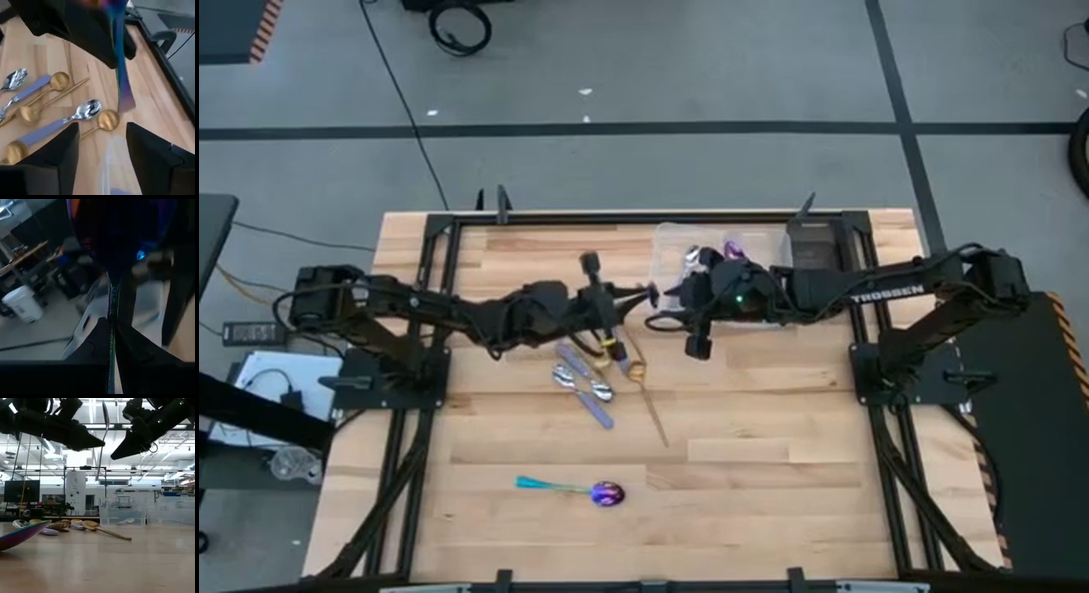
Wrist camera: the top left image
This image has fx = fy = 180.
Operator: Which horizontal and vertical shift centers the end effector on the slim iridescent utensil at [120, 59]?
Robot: 0.7 centimeters right, then 4.2 centimeters up
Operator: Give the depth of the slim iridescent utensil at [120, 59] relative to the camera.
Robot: 9.6 centimeters
